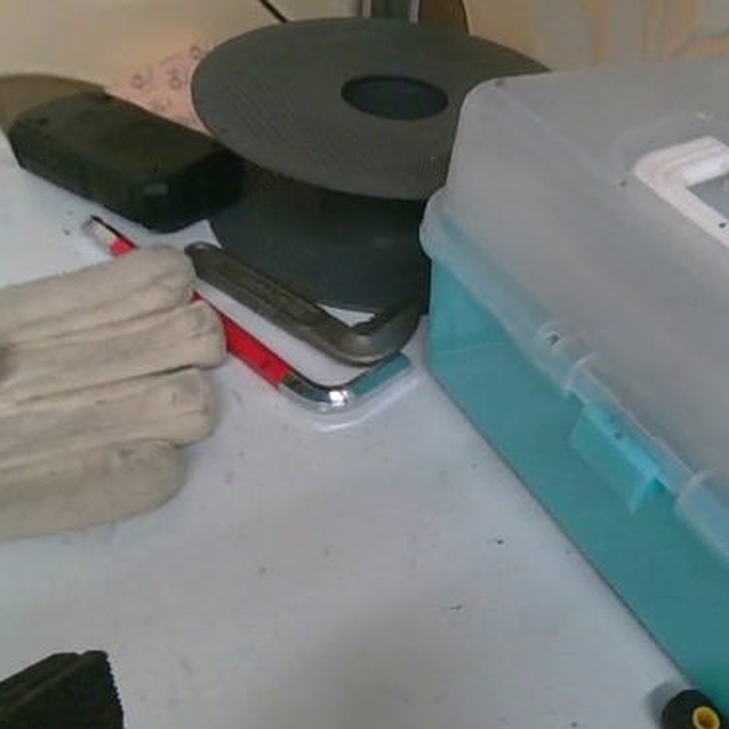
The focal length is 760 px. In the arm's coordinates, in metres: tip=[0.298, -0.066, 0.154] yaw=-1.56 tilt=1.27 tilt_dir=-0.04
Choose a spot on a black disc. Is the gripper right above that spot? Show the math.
Black disc: pixel (341, 104)
Where the gripper would land: below the image
Error right in the image: about -0.054 m
Error up in the image: about 0.329 m
Image right, in the arm's axes = (cos(yaw), sin(yaw)) = (cos(-1.56), sin(-1.56)) = (0.011, -1.000)
Image up, in the arm's axes = (-sin(yaw), cos(yaw)) = (1.000, 0.011)
Move = error right * image right + error up * image up = -0.054 * (0.011, -1.000) + 0.329 * (1.000, 0.011) = (0.328, 0.058) m
New position = tip + move = (0.298, -0.066) + (0.328, 0.058) = (0.626, -0.008) m
Distance to move = sqrt(0.328^2 + 0.058^2) = 0.333 m
Lined up (within 0.02 m)? 0.333 >= 0.02, so no
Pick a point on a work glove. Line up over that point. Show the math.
Work glove: pixel (32, 408)
Where the gripper would land: below the image
Error right in the image: about -0.152 m
Error up in the image: about 0.163 m
Image right, in the arm's axes = (cos(yaw), sin(yaw)) = (cos(-1.56), sin(-1.56)) = (0.011, -1.000)
Image up, in the arm's axes = (-sin(yaw), cos(yaw)) = (1.000, 0.011)
Move = error right * image right + error up * image up = -0.152 * (0.011, -1.000) + 0.163 * (1.000, 0.011) = (0.161, 0.154) m
New position = tip + move = (0.298, -0.066) + (0.161, 0.154) = (0.459, 0.088) m
Distance to move = sqrt(0.161^2 + 0.154^2) = 0.223 m
Lined up before the move (within 0.02 m)? 0.223 >= 0.02, so no
